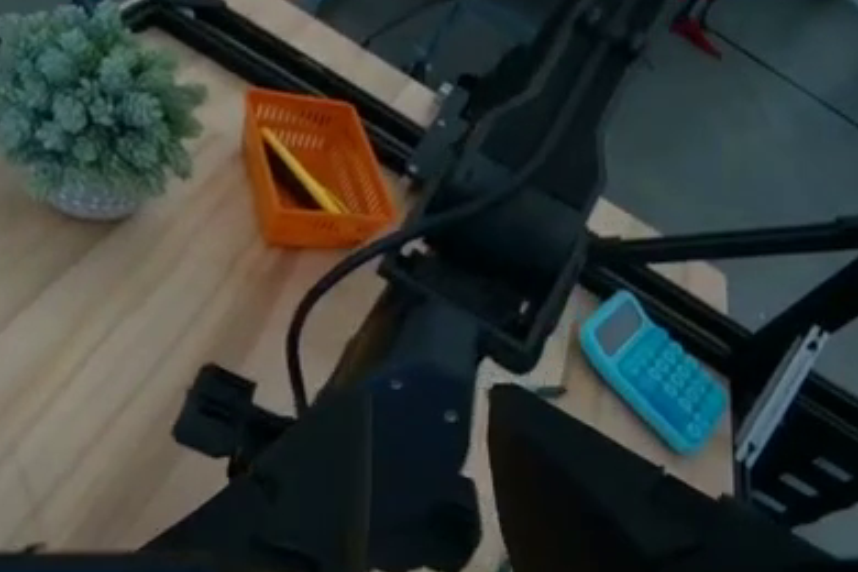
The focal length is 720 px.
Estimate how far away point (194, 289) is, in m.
0.557
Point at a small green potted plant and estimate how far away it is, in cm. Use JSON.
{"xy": [89, 104], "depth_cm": 46.4}
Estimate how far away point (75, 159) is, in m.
0.471
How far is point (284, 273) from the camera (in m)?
0.607
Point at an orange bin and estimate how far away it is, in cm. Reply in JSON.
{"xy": [313, 124], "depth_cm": 68.8}
